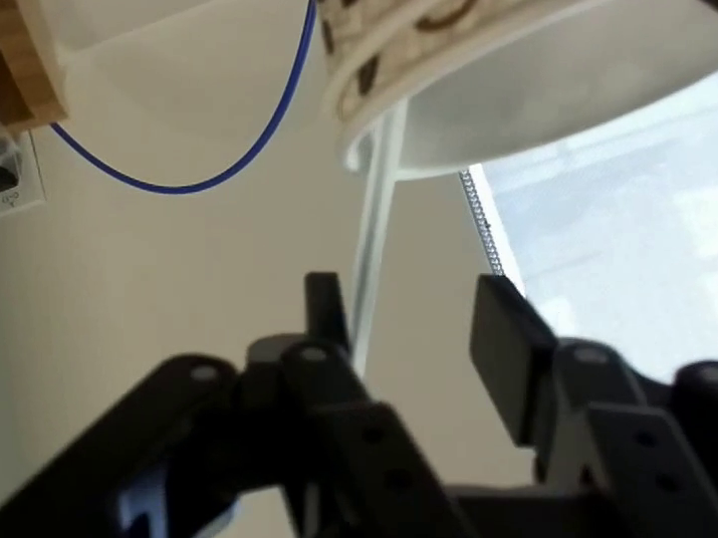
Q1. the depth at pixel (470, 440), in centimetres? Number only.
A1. 70.9

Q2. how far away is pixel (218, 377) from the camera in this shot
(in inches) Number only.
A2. 4.6

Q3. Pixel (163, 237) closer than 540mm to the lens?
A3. no

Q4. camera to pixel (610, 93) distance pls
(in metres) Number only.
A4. 0.177

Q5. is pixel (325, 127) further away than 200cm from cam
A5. no

